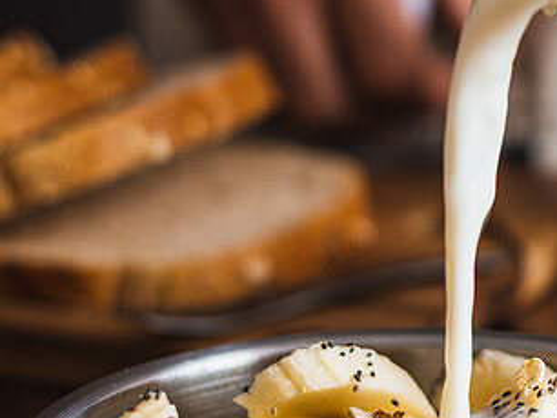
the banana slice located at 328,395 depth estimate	626 mm
